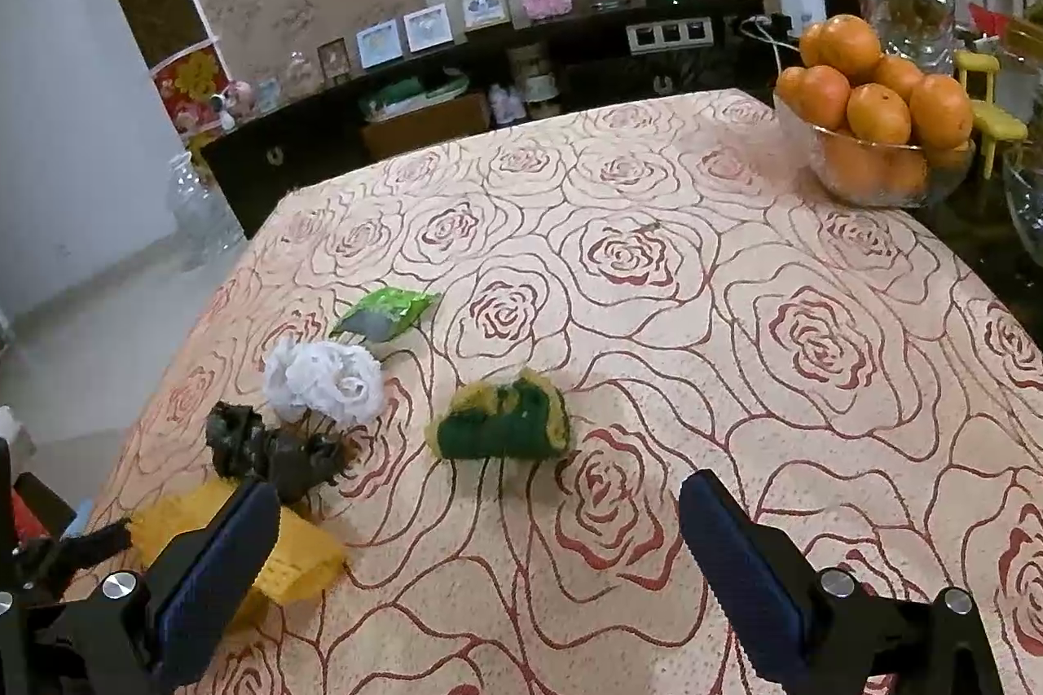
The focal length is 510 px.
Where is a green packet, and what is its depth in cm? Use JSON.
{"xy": [385, 312], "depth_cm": 32.2}
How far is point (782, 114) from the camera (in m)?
0.324
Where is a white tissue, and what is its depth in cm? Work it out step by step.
Position in the image: (331, 378)
Opposite edges: (321, 412), (329, 342)
Apparent size = √((329 - 321)² + (412 - 342)²) = 70 px
Real size ≈ 3.9 cm
Distance from the camera = focal length · real size / apparent size = 510 · 3.9 / 70 = 28.4 cm
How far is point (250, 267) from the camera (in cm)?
51.3
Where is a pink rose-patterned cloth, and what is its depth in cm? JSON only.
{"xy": [521, 676], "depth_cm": 15.7}
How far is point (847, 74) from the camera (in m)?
0.247
